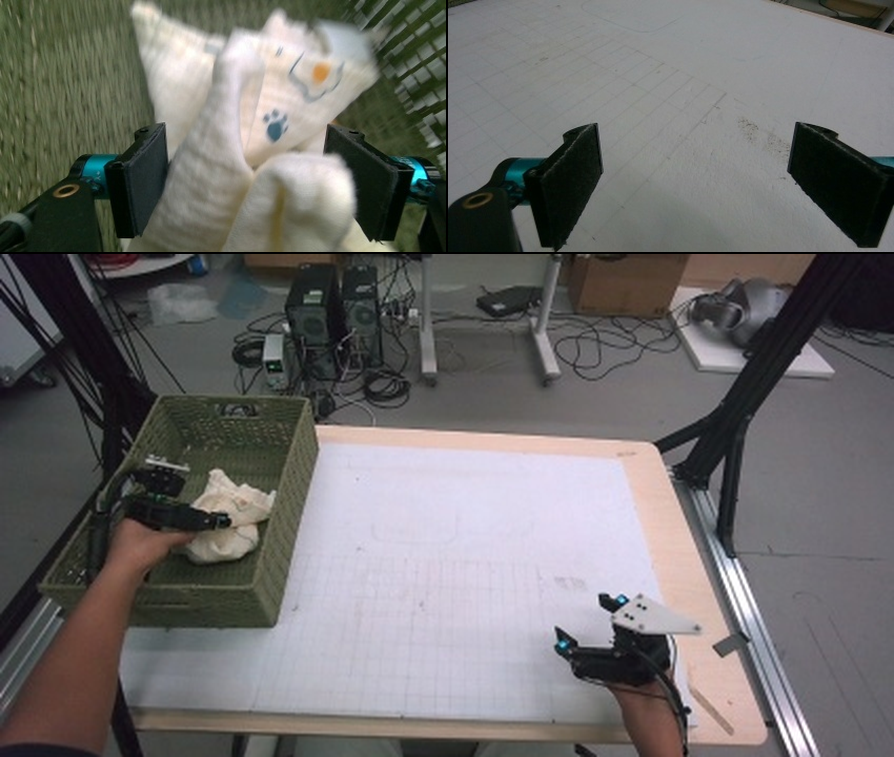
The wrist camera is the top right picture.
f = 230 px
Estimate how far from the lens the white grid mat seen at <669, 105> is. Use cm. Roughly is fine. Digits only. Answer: 21
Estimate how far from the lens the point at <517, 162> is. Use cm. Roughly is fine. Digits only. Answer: 7
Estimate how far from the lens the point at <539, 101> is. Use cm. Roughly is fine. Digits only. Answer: 20
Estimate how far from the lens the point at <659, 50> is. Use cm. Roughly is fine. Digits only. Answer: 27
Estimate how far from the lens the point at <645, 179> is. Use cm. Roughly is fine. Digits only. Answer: 16
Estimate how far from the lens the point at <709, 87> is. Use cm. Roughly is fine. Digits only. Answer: 23
